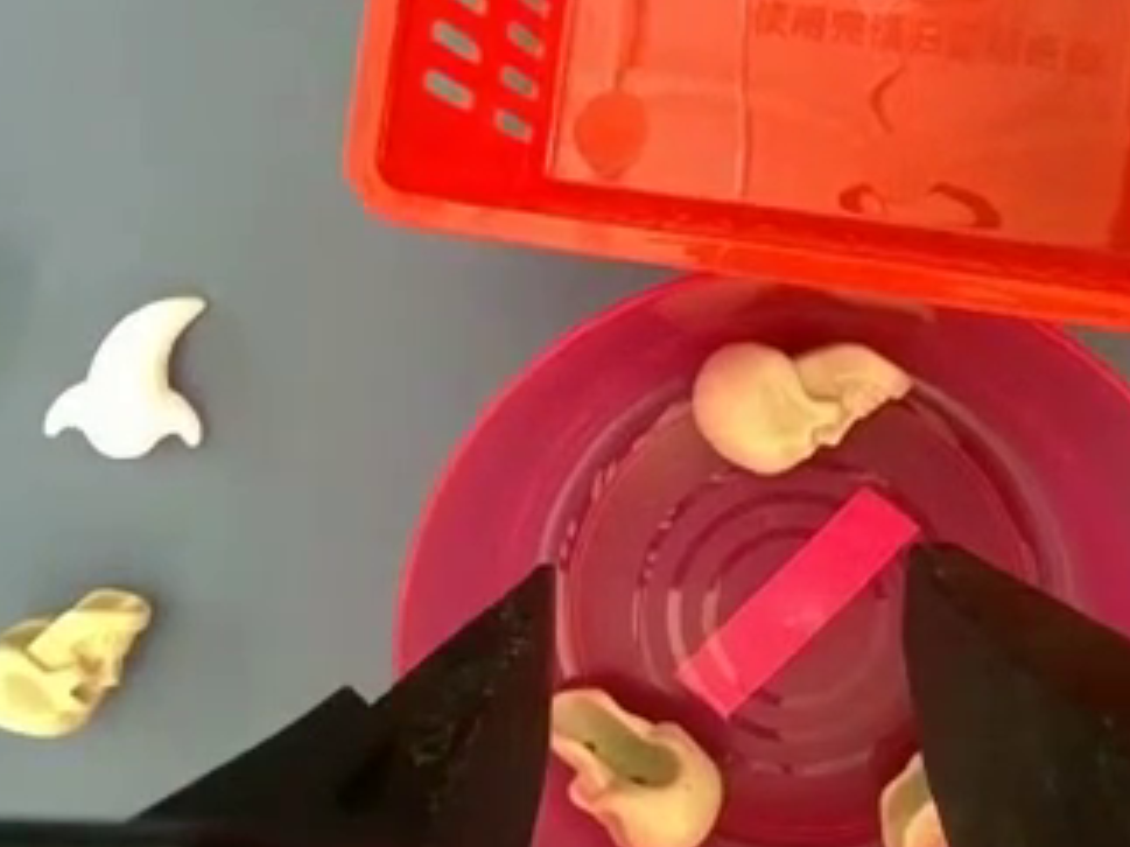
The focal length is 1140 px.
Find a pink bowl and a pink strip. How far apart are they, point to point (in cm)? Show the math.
Pink bowl: at (1026, 460), depth ≈ 18.7 cm
Pink strip: at (872, 530), depth ≈ 19.5 cm
Gap in the image plane ≈ 2.7 cm
Depth gap = 19.5 − 18.7 = 0.8 cm
Distance = √(gap in the image plane² + depth gap²) = √(2.7² + 0.8²) = 2.8 cm
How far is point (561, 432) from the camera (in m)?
0.18
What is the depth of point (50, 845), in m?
0.04
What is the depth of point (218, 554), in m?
0.21
